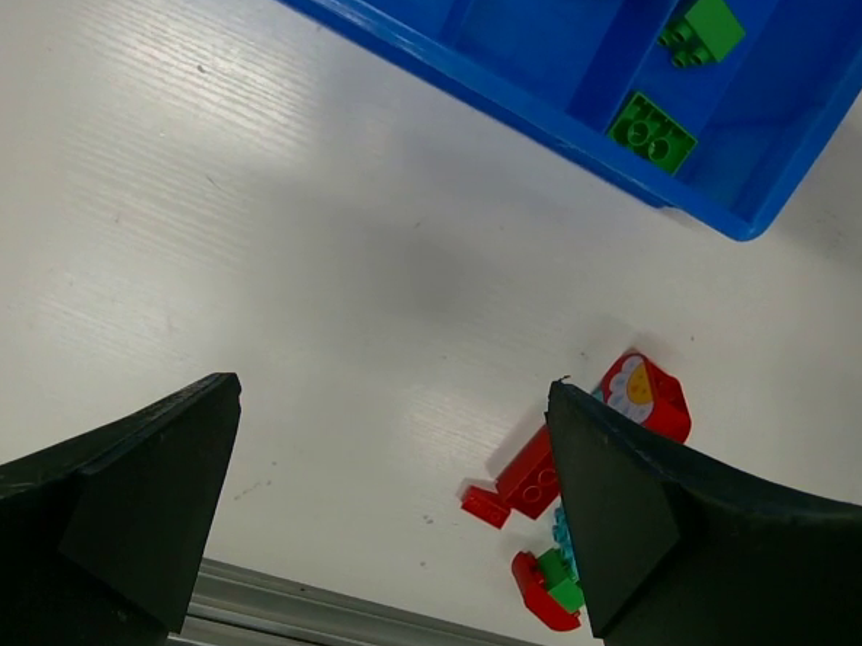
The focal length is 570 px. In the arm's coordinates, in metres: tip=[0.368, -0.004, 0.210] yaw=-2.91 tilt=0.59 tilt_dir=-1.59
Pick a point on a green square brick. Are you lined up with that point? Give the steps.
Green square brick: at (563, 589)
Where the gripper would land: (350, 251)
Offset right in the picture ≈ 0.144 m
Offset up in the picture ≈ -0.245 m
Picture right, in the arm's axes = (cos(yaw), sin(yaw)) = (cos(-2.91), sin(-2.91)) = (-0.973, -0.230)
Picture up, in the arm's axes = (-sin(yaw), cos(yaw)) = (0.230, -0.973)
Move = offset right · picture right + offset up · picture up = 0.144 · (-0.973, -0.230) + (-0.245) · (0.230, -0.973) = (-0.196, 0.205) m
New position = tip + move = (0.368, -0.004) + (-0.196, 0.205) = (0.172, 0.201) m
Distance to move = √((-0.196)² + 0.205²) = 0.284 m
Lined up (within 0.02 m)? 0.284 ≥ 0.02, so no
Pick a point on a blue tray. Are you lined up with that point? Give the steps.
Blue tray: at (547, 56)
Where the gripper would land: (350, 251)
Offset right in the picture ≈ 0.108 m
Offset up in the picture ≈ 0.106 m
Picture right, in the arm's axes = (cos(yaw), sin(yaw)) = (cos(-2.91), sin(-2.91)) = (-0.973, -0.230)
Picture up, in the arm's axes = (-sin(yaw), cos(yaw)) = (0.230, -0.973)
Move = offset right · picture right + offset up · picture up = 0.108 · (-0.973, -0.230) + 0.106 · (0.230, -0.973) = (-0.081, -0.128) m
New position = tip + move = (0.368, -0.004) + (-0.081, -0.128) = (0.287, -0.132) m
Distance to move = √((-0.081)² + (-0.128)²) = 0.151 m
Lined up (within 0.02 m)? 0.151 ≥ 0.02, so no
